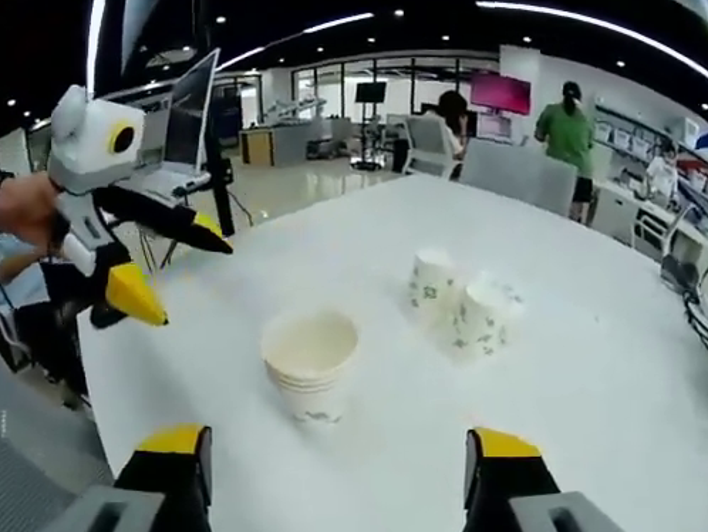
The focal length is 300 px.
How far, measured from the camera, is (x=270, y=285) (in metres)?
0.452

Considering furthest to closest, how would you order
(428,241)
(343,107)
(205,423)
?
1. (343,107)
2. (428,241)
3. (205,423)

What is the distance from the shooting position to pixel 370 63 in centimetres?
477.8

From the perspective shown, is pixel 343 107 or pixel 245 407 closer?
pixel 245 407

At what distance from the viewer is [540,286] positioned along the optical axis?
1.518ft

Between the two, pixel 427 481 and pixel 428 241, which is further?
pixel 428 241

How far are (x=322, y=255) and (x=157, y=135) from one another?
5.736 meters

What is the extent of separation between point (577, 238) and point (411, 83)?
201.01 inches

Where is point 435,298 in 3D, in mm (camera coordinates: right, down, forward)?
(102, 39, 359)

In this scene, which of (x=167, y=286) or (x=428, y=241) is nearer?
(x=167, y=286)

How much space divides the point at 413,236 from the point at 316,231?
0.205 m

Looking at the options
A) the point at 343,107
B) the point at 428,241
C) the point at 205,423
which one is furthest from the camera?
the point at 343,107

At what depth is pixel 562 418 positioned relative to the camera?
236 mm

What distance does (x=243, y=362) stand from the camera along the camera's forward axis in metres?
0.314

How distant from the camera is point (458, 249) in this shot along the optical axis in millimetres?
572

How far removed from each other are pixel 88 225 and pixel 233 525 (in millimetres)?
253

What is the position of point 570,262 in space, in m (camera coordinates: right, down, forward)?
(0.499, -0.018, 0.555)

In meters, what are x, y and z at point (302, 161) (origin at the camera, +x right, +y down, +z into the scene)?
(-0.864, -1.793, 4.819)

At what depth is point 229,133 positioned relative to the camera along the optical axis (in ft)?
16.644

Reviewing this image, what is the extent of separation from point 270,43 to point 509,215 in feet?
16.512

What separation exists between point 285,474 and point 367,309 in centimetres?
24.5

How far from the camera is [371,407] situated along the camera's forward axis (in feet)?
0.883

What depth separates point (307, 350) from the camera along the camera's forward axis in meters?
0.218
